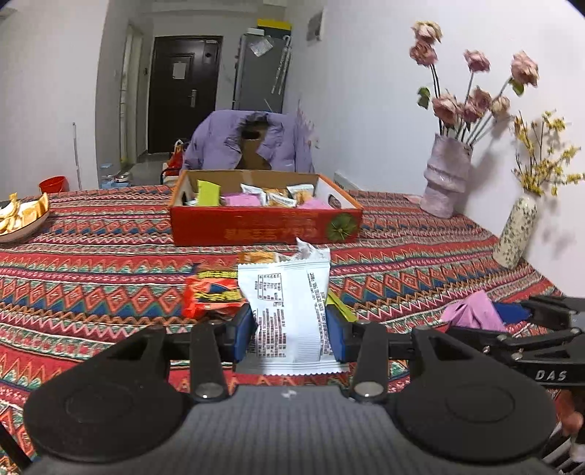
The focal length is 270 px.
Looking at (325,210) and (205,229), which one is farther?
(325,210)

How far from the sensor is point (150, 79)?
11.579 feet

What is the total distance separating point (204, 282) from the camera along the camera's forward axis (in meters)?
0.317

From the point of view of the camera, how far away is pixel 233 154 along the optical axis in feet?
3.985

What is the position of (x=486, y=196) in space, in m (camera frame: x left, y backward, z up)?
(-0.599, -0.675, 0.144)

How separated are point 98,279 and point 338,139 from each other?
1.614 meters

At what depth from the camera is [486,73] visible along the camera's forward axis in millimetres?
561

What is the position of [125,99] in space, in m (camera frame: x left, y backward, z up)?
(2.245, -2.821, 1.957)

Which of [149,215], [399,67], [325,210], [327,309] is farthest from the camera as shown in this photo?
[399,67]

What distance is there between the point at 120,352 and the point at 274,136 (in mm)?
1276

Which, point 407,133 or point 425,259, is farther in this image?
point 407,133

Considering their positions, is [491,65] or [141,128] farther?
[141,128]

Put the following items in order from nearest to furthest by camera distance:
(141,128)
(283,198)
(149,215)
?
(149,215), (283,198), (141,128)

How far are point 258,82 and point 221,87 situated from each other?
1793 millimetres

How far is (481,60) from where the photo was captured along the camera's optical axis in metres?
0.384

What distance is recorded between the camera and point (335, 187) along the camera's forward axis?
58.2 cm

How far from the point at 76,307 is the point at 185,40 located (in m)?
4.861

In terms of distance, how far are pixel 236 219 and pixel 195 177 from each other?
23.7cm

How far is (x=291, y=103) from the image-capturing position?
2549 millimetres

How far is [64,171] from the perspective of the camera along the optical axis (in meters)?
2.039

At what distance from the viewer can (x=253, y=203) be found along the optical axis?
538mm

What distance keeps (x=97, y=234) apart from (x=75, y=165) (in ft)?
8.505

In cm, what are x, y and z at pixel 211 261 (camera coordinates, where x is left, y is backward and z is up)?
(12.0, -39.8, -2.7)
